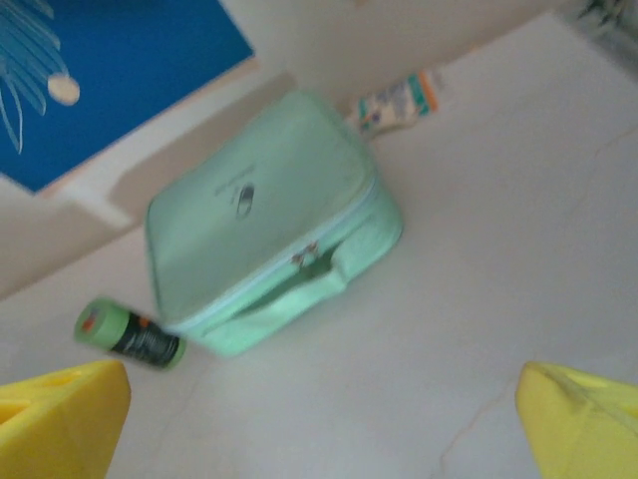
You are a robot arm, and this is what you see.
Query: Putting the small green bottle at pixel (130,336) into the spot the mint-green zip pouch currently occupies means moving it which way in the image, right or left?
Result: right
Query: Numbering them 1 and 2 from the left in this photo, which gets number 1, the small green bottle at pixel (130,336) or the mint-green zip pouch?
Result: the small green bottle
